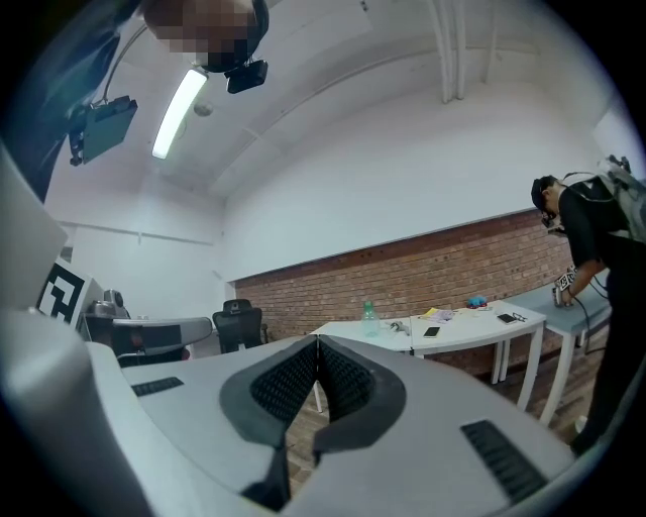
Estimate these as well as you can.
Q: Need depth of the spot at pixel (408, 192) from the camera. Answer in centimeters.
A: I'd say 112.9 centimeters.
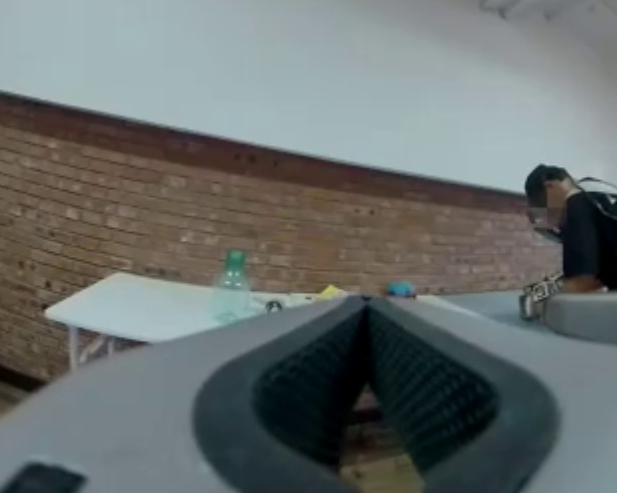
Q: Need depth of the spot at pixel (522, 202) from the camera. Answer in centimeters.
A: I'd say 179.7 centimeters.
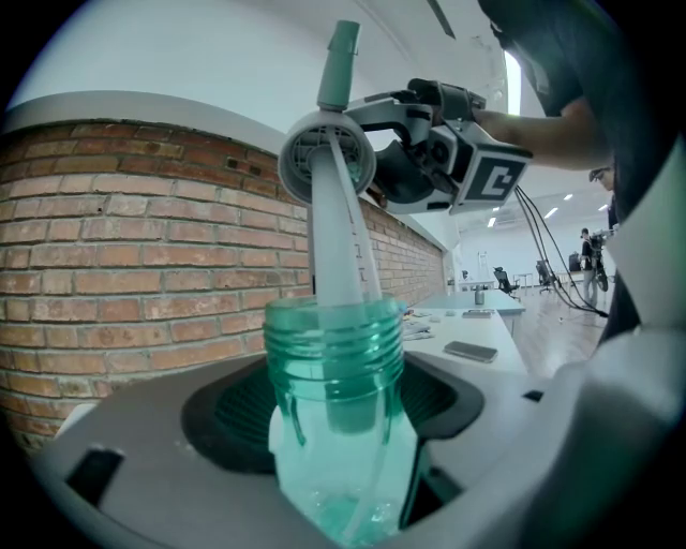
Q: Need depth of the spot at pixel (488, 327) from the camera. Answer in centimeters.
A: I'd say 52.2 centimeters.
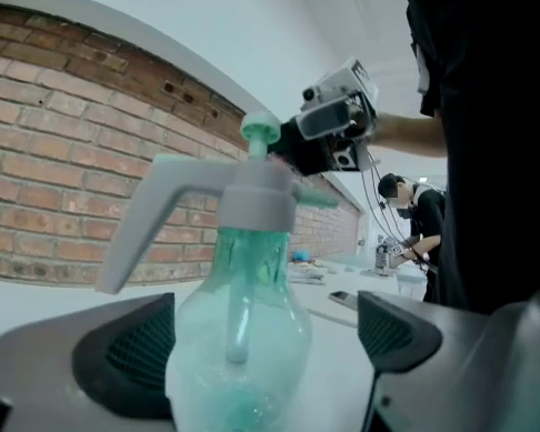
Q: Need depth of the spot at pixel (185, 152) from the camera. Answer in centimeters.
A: I'd say 50.0 centimeters.
